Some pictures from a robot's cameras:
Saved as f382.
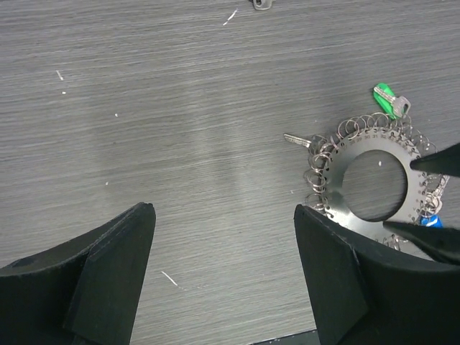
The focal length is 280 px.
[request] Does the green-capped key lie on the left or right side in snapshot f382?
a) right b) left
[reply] a
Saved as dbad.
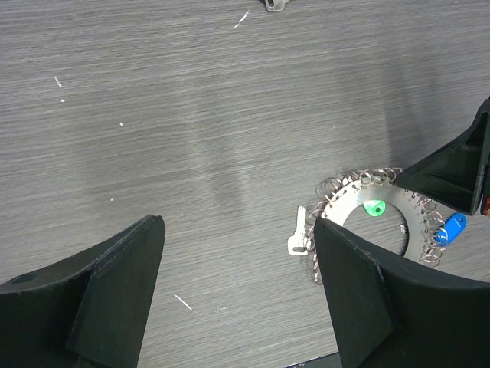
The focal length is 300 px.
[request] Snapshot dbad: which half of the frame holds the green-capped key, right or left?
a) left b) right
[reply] b
